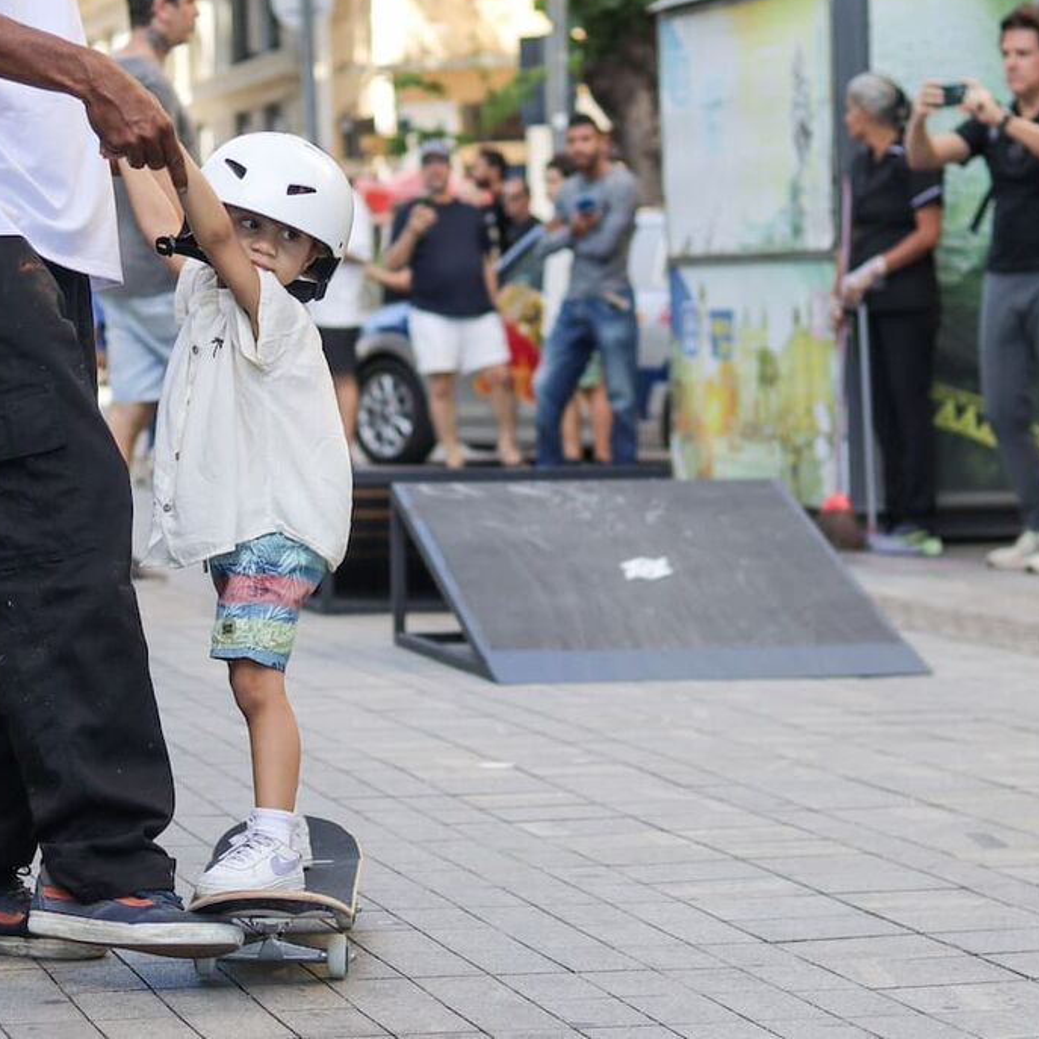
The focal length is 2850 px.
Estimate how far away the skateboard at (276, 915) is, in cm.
441.0
